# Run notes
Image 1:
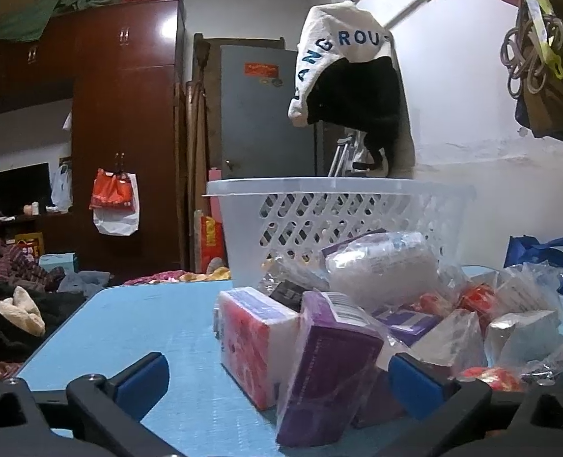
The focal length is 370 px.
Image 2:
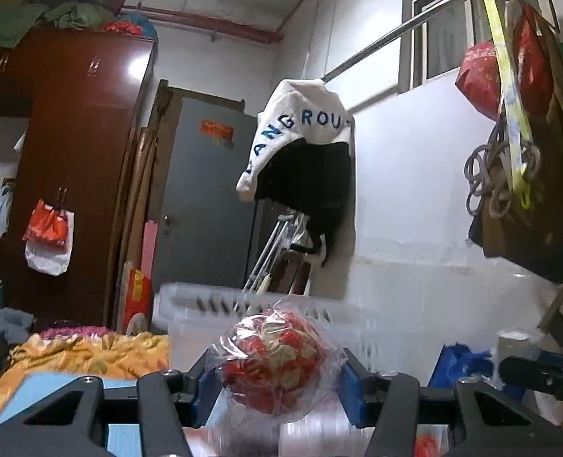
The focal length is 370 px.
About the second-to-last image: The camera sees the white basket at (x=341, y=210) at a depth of three hundred thirty-one millimetres.
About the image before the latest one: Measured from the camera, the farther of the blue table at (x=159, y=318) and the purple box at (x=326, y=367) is the blue table.
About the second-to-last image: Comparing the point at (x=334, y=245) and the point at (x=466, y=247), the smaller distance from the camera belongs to the point at (x=334, y=245).
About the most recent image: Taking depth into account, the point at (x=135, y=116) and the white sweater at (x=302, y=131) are one thousand four hundred fifty-four millimetres apart.
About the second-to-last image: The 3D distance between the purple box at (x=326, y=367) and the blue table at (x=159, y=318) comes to two hundred forty millimetres.
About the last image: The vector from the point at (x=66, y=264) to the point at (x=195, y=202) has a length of one thousand one hundred millimetres.
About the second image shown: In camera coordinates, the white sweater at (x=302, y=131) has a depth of one thousand five hundred forty-nine millimetres.
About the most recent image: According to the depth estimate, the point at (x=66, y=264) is two thousand eighty-five millimetres from the camera.
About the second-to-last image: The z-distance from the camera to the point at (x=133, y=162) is two thousand three hundred sixty-eight millimetres.
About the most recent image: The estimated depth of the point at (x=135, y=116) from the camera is two thousand three hundred eighty-eight millimetres.
